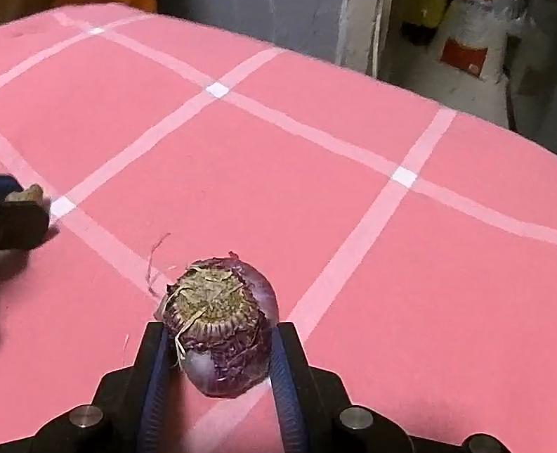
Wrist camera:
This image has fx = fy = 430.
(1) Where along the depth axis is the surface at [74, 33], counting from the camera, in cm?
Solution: It's roughly 24.2 cm from the lens.
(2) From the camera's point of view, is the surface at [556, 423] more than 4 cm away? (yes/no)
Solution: Yes.
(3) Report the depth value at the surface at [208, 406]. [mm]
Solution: Somewhere near 115 mm.
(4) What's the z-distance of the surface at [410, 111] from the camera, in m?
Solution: I'd say 0.219 m.
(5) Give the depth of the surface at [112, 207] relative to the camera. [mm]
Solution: That's 164 mm.
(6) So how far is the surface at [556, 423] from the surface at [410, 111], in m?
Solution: It's about 0.168 m.
